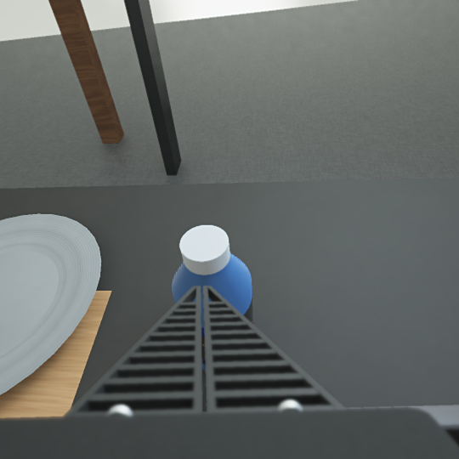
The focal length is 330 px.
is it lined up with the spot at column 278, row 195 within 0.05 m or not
no
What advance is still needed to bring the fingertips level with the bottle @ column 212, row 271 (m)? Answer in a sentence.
The approach-axis offset between the TCP and the bottle @ column 212, row 271 is 0.05 m.
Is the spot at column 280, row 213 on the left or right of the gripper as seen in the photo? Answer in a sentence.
To grasp the spot at column 280, row 213, the jaws have to slide right.
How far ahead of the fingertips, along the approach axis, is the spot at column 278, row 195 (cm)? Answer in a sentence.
Depth-wise, along the approach, the spot at column 278, row 195 lies in front of the fingers by 29 cm.
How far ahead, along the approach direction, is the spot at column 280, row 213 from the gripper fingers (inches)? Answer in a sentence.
In the pointing direction, the distance still to close between the jaws and the spot at column 280, row 213 is 10 in.
